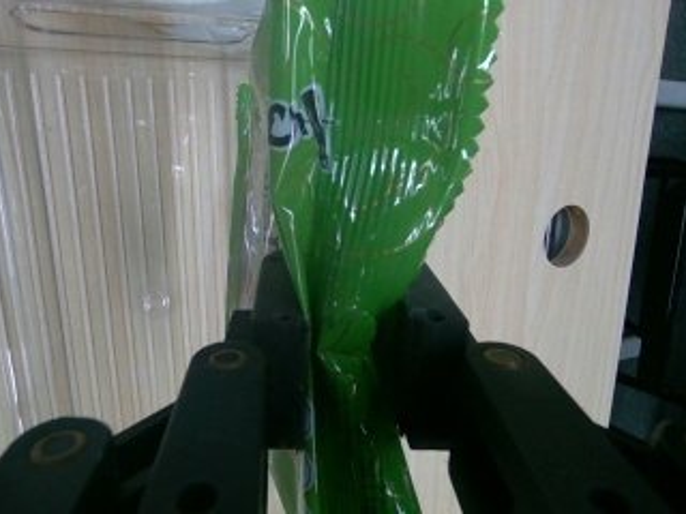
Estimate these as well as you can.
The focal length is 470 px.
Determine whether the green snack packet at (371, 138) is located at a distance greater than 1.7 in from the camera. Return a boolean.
true
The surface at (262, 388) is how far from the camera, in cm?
6.5 cm
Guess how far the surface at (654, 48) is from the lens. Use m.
0.381 m
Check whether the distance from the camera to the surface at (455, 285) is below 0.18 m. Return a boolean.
false
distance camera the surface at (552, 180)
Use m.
0.362 m
